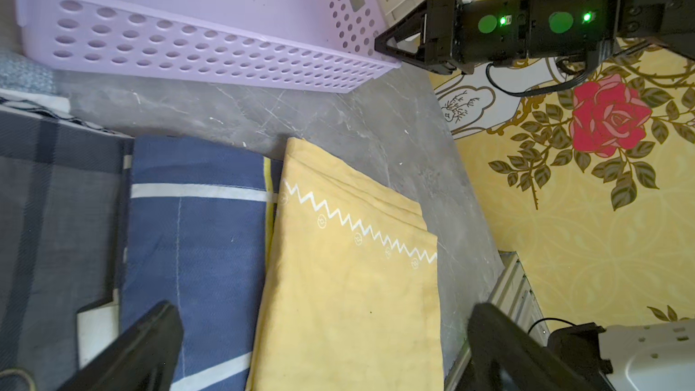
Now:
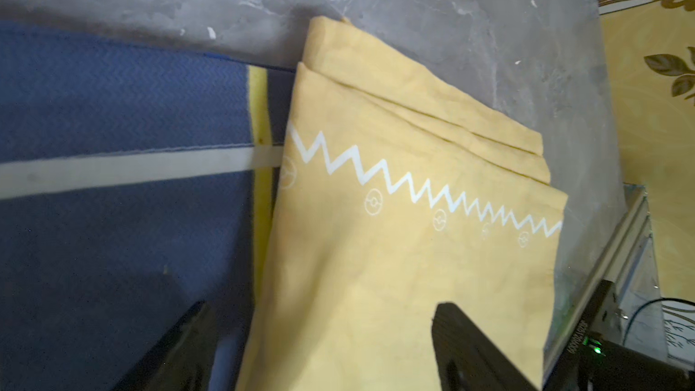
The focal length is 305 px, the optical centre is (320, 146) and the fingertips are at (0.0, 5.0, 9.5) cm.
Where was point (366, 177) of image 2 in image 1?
[317, 207]
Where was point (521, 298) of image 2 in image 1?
[420, 303]
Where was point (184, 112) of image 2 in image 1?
[242, 173]
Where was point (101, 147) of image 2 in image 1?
[215, 182]
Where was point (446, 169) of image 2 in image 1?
[358, 210]
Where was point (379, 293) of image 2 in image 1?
[328, 273]
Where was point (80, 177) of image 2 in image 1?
[210, 193]
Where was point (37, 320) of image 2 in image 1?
[191, 248]
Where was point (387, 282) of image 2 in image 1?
[332, 268]
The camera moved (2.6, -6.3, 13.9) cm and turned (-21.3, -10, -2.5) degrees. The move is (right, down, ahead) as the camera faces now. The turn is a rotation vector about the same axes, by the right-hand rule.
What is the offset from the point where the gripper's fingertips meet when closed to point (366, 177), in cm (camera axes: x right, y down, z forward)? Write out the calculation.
Same point in image 1: (317, 207)
Lens distortion: small
Without the rotation = (317, 207) rotated by (21.3, 10, 2.5) degrees = (371, 93)
Parallax in y = 93 − 177 = -84 px
Pixels from centre = 93 − 146 = -53 px
Depth = (focal length × move down − pixels from centre × move ahead) ÷ parallax = (305 × (-6.3) − (-53) × 13.9) ÷ (-84) = (-1921.5 − (-736.7)) ÷ (-84) = -1184.8 ÷ (-84) = 14.1 cm
Right of the camera = (x − centre x) × depth ÷ focal length = (366 − 320) × 14.1 ÷ 305 = 2.1 cm
Down from the camera = (y − centre y) × depth ÷ focal length = (177 − 146) × 14.1 ÷ 305 = 1.4 cm
Offset = (right, down, depth) − fingertips = (2.1, 1.4, 14.1) − (0.0, 5.0, 9.5) = (2.1, -3.6, 4.6) cm
Would closing now pinch that exact spot? no
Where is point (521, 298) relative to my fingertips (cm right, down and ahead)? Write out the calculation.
Same point in image 1: (420, 303)
Lens distortion: small
Without the rotation = (420, 303) rotated by (21.3, 10, 2.5) degrees = (464, 188)
Parallax in y = 188 − 298 = -110 px
Pixels from centre = 188 − 146 = 42 px
Depth = (focal length × move down − pixels from centre × move ahead) ÷ parallax = (305 × (-6.3) − 42 × 13.9) ÷ (-110) = (-1921.5 − 583.8) ÷ (-110) = -2505.3 ÷ (-110) = 22.8 cm
Right of the camera ≈ 15.1 cm
Down from the camera ≈ 10.6 cm
Offset = (right, down, depth) − fingertips = (15.1, 10.6, 22.8) − (0.0, 5.0, 9.5) = (15.1, 5.6, 13.3) cm
Would closing now pinch that exact spot? no
